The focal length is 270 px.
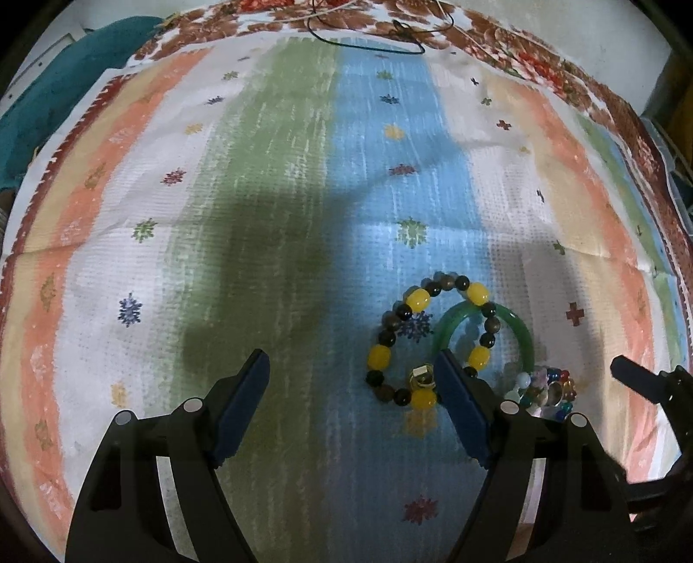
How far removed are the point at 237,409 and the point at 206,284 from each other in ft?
0.306

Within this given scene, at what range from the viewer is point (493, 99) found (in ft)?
0.866

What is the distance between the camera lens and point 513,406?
0.230 feet

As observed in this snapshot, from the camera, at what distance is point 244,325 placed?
0.140m

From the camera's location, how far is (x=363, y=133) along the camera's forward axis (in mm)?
202

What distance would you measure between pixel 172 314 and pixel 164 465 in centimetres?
9.5

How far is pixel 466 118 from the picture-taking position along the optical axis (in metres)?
0.232

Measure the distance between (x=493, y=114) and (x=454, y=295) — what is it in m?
0.261

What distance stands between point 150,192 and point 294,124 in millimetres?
136

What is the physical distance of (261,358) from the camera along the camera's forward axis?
0.103 m

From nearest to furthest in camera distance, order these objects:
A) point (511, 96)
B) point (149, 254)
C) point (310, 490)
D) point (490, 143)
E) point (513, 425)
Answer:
point (513, 425) < point (310, 490) < point (149, 254) < point (490, 143) < point (511, 96)

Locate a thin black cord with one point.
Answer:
(368, 48)

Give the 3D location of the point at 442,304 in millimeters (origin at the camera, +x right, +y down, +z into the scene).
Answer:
(56, 12, 156)

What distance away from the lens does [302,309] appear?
14.7 cm

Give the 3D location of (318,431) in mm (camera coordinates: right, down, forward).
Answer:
(-17, 77, 124)

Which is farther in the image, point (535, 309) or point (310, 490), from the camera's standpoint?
point (535, 309)

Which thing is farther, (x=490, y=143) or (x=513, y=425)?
(x=490, y=143)

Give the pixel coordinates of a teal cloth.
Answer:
(47, 90)

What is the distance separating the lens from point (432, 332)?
5.90 inches
